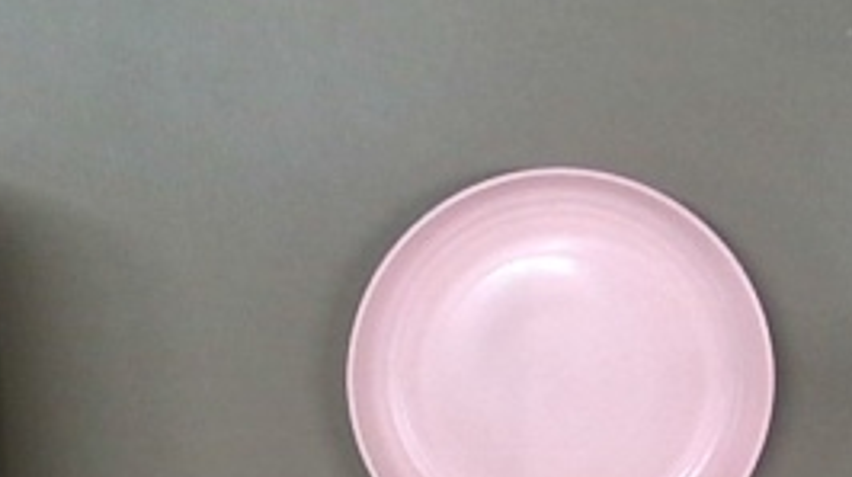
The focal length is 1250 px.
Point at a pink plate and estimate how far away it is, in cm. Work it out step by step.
Location: (562, 382)
Edge pixels: (347, 377), (776, 377)
Apparent span = 776 − 347 = 429 px
Actual span ≈ 20.3 cm
Depth = focal length × actual span ÷ apparent span = 1250 × 20.3 ÷ 429 = 59.1 cm
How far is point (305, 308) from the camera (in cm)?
59.8
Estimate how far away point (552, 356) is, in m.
0.598
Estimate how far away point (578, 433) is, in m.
0.604
